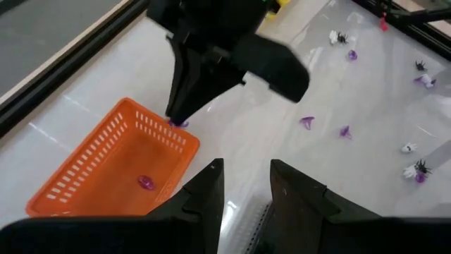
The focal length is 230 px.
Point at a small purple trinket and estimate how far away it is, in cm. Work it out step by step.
Position in the image: (144, 180)
Edge pixels: (139, 176), (152, 189)
Size in pixels = √((152 - 139)² + (189 - 176)²) = 18 px
True size ≈ 2.4 cm
Depth = focal length × true size / size in pixels = 230 × 2.4 / 18 = 30.7 cm
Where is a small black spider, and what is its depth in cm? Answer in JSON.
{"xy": [420, 64], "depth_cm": 56.5}
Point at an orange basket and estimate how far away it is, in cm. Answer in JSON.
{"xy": [134, 149], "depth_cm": 31.5}
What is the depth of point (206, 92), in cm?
21.6
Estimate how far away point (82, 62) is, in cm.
34.2
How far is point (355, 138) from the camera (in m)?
0.43
